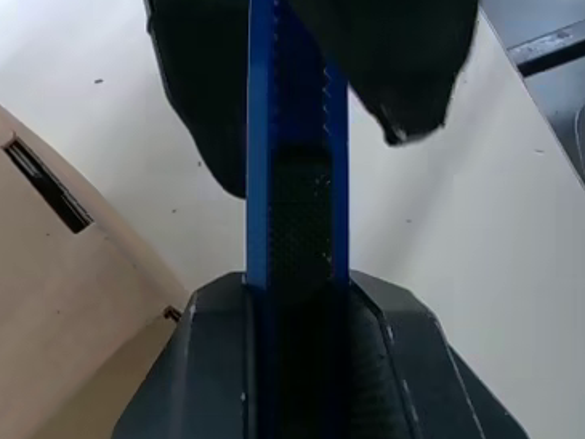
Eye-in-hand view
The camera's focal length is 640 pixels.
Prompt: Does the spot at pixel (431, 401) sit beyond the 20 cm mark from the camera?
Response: Nope.

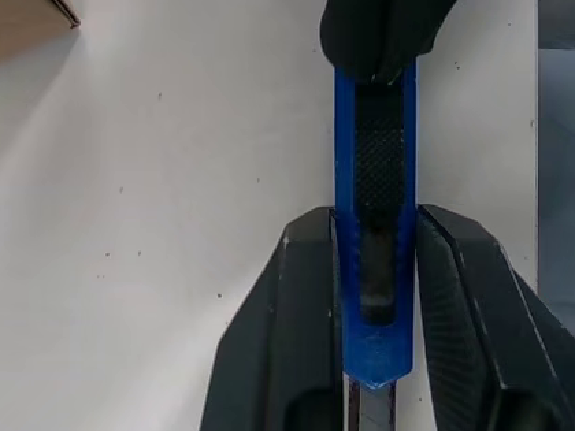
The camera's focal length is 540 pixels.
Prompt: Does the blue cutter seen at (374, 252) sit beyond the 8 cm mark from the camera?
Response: Yep.

